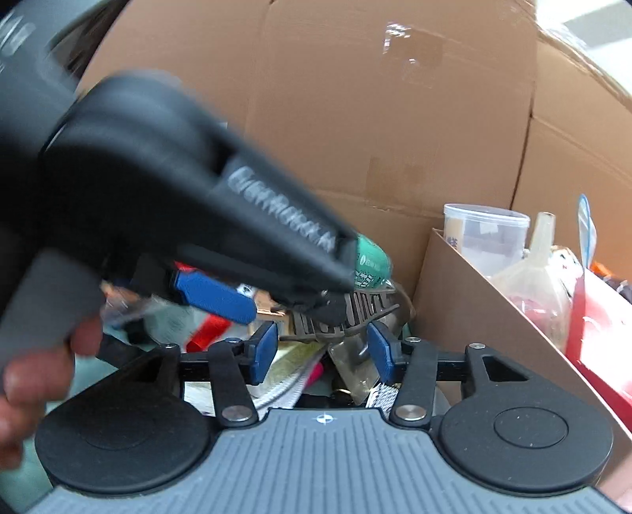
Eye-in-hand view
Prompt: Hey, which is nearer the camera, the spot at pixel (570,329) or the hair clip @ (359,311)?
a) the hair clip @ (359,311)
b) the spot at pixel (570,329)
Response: b

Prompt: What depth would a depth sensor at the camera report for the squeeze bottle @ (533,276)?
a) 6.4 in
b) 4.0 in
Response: a

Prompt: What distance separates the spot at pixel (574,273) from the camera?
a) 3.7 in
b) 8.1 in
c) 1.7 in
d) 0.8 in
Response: b

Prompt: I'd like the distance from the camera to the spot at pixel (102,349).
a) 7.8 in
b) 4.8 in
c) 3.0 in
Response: a

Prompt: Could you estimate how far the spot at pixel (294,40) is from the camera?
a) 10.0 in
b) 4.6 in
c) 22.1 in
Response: a

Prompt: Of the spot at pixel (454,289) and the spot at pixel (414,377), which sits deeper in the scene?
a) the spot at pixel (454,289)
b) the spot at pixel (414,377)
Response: a

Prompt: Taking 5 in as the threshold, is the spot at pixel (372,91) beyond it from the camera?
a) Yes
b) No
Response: a

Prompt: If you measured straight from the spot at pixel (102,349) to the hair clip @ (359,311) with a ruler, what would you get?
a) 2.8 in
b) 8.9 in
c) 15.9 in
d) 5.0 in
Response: b

